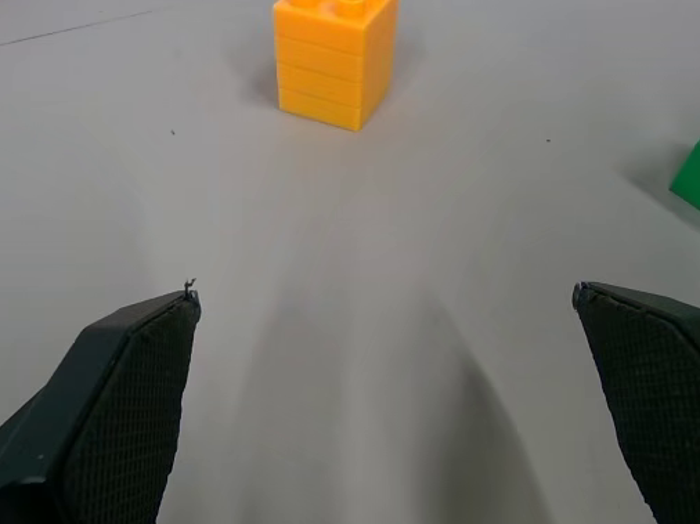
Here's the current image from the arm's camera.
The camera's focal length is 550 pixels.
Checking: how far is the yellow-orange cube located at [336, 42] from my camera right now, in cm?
It's 16.9 cm away.

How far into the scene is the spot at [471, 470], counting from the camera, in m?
Approximately 0.114 m.

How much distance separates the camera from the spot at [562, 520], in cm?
Roughly 10.8 cm.

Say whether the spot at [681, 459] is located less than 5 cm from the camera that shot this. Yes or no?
no

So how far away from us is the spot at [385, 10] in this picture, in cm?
About 17.6 cm.

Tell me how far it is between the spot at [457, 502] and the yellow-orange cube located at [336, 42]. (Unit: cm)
approx 13.4 cm

